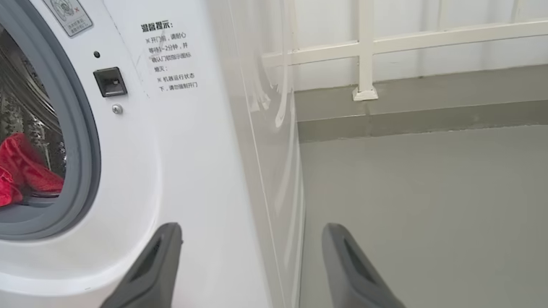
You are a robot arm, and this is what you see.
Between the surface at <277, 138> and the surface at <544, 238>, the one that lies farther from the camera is the surface at <544, 238>.
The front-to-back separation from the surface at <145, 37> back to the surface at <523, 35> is 887 mm.
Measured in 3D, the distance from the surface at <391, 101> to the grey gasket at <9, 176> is 1058 mm.
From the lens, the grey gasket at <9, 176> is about 420 mm away.
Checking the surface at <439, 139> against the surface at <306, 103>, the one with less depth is the surface at <439, 139>.
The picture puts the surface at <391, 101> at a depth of 1187 mm.
